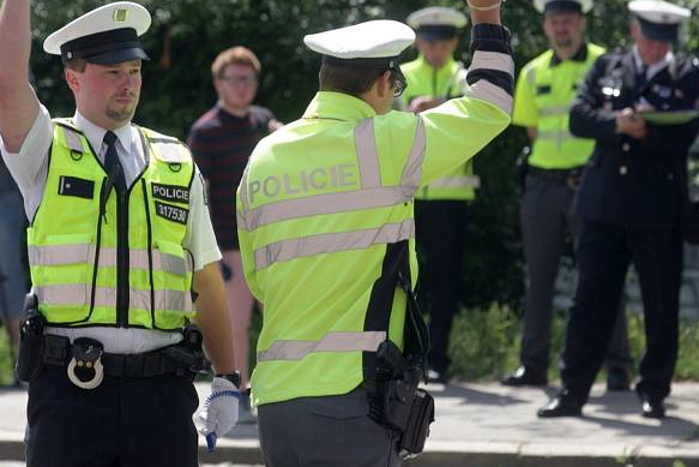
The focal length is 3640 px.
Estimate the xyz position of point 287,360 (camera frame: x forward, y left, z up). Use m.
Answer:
(9.21, 0.16, -0.32)

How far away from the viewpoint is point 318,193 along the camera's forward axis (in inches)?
364

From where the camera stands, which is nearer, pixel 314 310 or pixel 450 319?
pixel 314 310

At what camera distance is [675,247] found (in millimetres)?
18443

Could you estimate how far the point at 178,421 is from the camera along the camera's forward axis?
372 inches

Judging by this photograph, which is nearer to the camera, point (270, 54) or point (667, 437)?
point (667, 437)

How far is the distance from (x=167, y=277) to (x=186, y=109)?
15.8 m

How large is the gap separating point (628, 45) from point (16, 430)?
6850 millimetres

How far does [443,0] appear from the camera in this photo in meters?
24.1

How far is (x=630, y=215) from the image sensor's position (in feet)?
59.8

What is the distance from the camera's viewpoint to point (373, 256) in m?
9.20

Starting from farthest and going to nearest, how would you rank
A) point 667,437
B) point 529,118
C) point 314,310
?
point 529,118, point 667,437, point 314,310

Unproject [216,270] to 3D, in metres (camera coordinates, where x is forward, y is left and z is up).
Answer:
(10.05, 0.37, -0.10)

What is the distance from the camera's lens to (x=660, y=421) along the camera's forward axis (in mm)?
18435

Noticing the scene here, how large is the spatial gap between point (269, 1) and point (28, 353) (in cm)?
1551

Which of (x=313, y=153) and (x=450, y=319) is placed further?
(x=450, y=319)

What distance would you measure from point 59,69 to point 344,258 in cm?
1691

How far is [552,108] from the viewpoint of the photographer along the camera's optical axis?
2038cm

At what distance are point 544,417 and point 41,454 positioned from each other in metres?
9.76

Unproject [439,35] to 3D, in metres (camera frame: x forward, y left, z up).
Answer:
(21.11, -0.52, 1.15)

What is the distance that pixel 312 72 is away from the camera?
25.0m

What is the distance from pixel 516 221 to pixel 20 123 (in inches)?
619

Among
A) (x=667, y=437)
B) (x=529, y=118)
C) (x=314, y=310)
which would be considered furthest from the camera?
(x=529, y=118)
